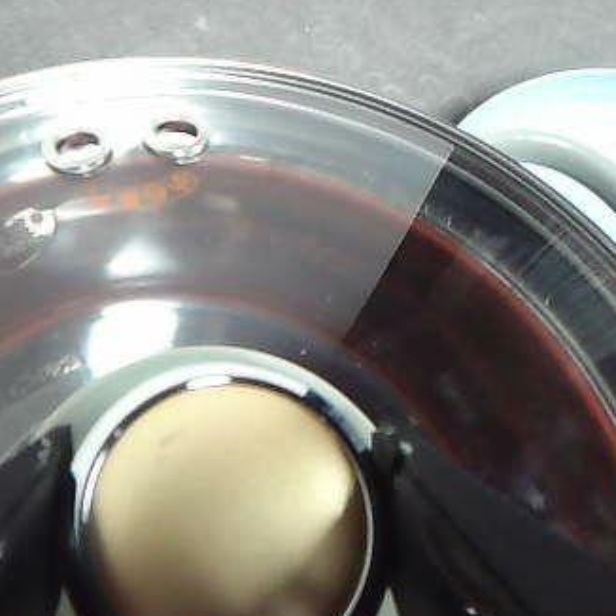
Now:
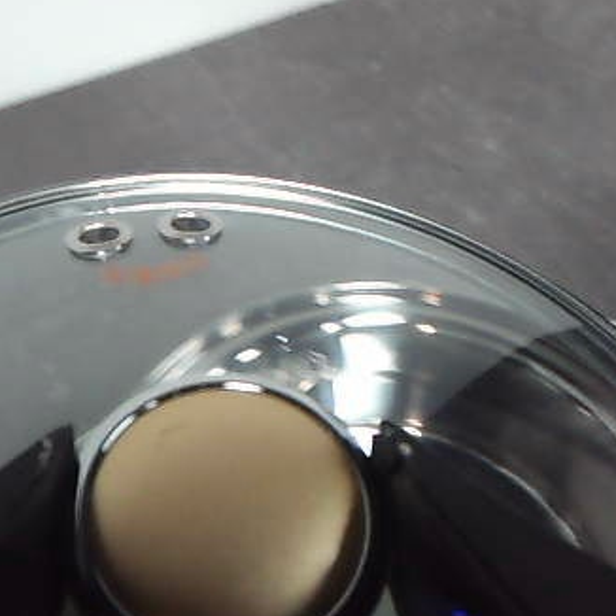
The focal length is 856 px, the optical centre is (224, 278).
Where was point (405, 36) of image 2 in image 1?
out of view
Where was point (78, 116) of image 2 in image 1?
out of view
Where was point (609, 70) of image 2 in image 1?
out of view
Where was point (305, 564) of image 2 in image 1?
moved
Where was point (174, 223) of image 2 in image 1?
moved
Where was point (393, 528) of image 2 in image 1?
on the gripper
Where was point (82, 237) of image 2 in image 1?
moved
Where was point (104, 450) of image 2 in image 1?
moved
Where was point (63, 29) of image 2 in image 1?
out of view
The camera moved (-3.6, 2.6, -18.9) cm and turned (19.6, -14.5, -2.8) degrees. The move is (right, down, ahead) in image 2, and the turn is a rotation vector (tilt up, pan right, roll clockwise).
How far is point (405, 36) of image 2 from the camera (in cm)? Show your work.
Same point in image 1: out of view, so can't triangulate
Depth ≈ 84.8 cm
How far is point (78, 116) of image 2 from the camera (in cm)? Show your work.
Same point in image 1: out of view, so can't triangulate
Depth ≈ 80.1 cm
